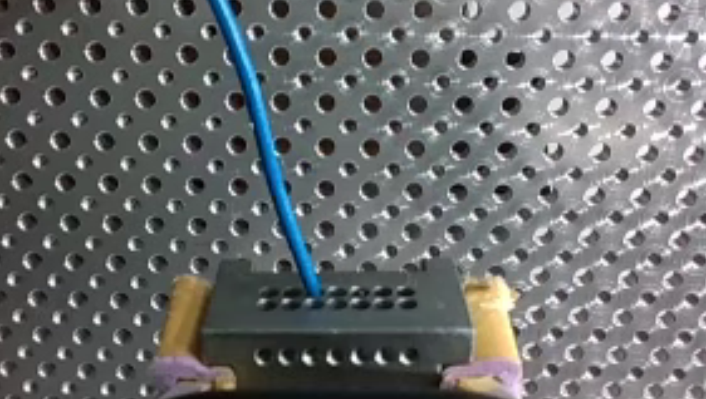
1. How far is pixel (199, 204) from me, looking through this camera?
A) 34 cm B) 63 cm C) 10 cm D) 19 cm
A
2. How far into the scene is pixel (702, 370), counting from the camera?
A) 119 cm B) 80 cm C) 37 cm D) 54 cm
C
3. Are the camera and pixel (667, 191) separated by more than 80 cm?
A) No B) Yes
A
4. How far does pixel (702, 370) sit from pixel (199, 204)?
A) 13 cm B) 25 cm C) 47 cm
B
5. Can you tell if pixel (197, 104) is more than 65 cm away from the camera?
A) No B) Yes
A
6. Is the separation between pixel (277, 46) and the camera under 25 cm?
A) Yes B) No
B
